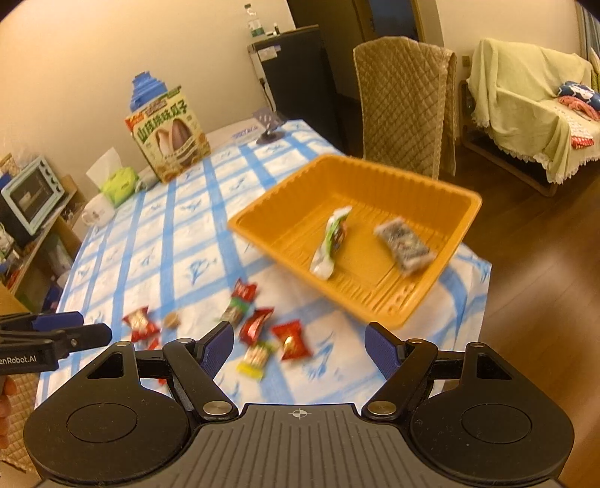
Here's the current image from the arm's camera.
1. If I'm looking through this camera, how far away is pixel (x=320, y=263) in centimetres? A rough figure will do. Number only.
34
2. Tell me how far into the scene pixel (x=525, y=168) sits, measured from the camera. Answer in centimetres. A rough figure will do. Number only.
136
3. Which of pixel (x=90, y=151) and pixel (x=217, y=238) is at the front, depth-wise?
pixel (x=217, y=238)
4. how far away is pixel (x=375, y=141) from the camera in this shot
Answer in centimetres. A rough figure will do. Number only.
102
5. What's the range from the camera to pixel (x=256, y=109) in centimetres? A rough figure will do. Number only.
134
6. distance camera pixel (x=104, y=215)
Answer in centimetres. A rough figure will do. Number only.
70
